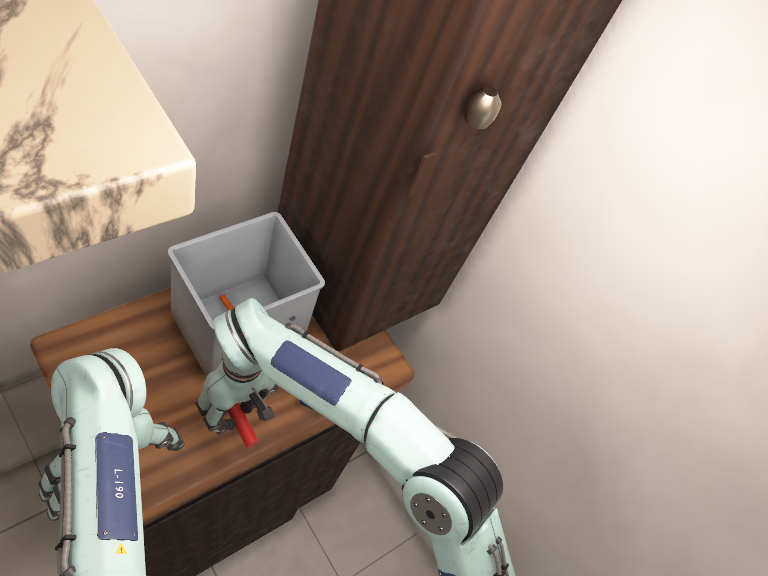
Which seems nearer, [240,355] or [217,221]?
[240,355]

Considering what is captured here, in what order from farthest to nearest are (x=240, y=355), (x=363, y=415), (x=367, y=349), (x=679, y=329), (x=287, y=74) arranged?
1. (x=367, y=349)
2. (x=287, y=74)
3. (x=679, y=329)
4. (x=240, y=355)
5. (x=363, y=415)

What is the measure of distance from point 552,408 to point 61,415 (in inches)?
36.69

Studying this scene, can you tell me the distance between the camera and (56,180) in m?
0.587

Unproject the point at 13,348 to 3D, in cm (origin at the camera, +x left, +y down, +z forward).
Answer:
(83.2, 13.6, 155.5)

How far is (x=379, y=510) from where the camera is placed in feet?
7.132

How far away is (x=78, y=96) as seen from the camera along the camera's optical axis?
2.108 feet

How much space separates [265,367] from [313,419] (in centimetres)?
47.7

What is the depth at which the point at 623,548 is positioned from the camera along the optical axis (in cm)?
135.8

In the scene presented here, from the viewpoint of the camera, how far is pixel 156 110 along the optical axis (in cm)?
65.7

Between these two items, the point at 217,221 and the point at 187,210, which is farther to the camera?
the point at 217,221

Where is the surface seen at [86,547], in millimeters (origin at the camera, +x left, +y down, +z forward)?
(275, 240, 640)

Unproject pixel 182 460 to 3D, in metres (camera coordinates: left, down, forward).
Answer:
(0.369, 0.316, 1.267)

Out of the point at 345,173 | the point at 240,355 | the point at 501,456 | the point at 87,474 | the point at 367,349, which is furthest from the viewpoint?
the point at 501,456

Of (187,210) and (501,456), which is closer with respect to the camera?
(187,210)

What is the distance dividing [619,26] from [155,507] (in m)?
1.073

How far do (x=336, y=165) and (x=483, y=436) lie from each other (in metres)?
0.791

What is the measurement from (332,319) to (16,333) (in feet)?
2.325

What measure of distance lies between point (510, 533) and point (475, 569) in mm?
926

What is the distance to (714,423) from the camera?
3.506 feet

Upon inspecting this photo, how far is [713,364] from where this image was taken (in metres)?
1.031

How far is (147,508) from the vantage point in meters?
1.209

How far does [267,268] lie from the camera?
1.488 m
